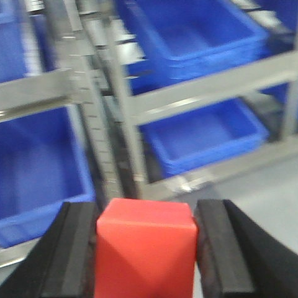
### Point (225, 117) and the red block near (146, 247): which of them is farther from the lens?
Point (225, 117) lies farther out.

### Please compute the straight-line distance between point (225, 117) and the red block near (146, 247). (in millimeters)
About 1351 millimeters, straight-line.

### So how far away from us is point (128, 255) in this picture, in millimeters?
It's roughly 106 millimeters from the lens.

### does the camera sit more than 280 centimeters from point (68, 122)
no

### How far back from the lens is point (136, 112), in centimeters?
I'd say 91.8 centimeters.

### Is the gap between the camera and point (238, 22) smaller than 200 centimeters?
yes

